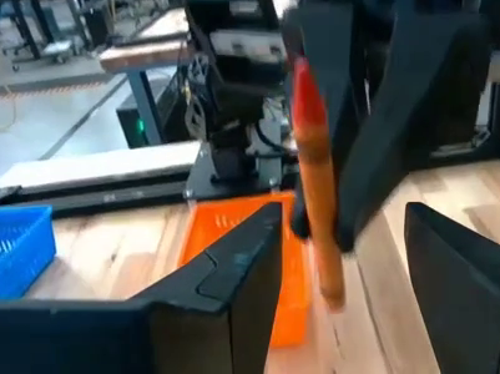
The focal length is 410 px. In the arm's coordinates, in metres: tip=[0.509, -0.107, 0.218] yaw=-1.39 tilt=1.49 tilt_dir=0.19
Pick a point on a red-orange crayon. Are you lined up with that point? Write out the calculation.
Red-orange crayon: at (311, 125)
Going straight down, the gripper lands at: (349, 223)
Gap right in the picture ≈ -0.007 m
Gap up in the picture ≈ -0.004 m
Picture right, in the arm's axes = (cos(yaw), sin(yaw)) = (cos(-1.39), sin(-1.39)) = (0.180, -0.984)
Picture up, in the arm's axes = (-sin(yaw), cos(yaw)) = (0.984, 0.180)
Move = gap right × picture right + gap up × picture up = -0.007 × (0.180, -0.984) + (-0.004) × (0.984, 0.180) = (-0.005, 0.006) m
Target = tip + move = (0.509, -0.107) + (-0.005, 0.006) = (0.504, -0.101) m
Length of the move = √((-0.005)² + 0.006²) = 0.008 m
Lined up (within 0.02 m)? 0.008 < 0.02, so yes
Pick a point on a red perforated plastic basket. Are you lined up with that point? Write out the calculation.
Red perforated plastic basket: at (218, 216)
Going straight down, the gripper lands at: (349, 223)
Gap right in the picture ≈ -0.131 m
Gap up in the picture ≈ 0.265 m
Picture right, in the arm's axes = (cos(yaw), sin(yaw)) = (cos(-1.39), sin(-1.39)) = (0.180, -0.984)
Picture up, in the arm's axes = (-sin(yaw), cos(yaw)) = (0.984, 0.180)
Move = gap right × picture right + gap up × picture up = -0.131 × (0.180, -0.984) + 0.265 × (0.984, 0.180) = (0.237, 0.177) m
Target = tip + move = (0.509, -0.107) + (0.237, 0.177) = (0.746, 0.070) m
Length of the move = √(0.237² + 0.177²) = 0.296 m
Lined up (within 0.02 m)? 0.296 ≥ 0.02, so no
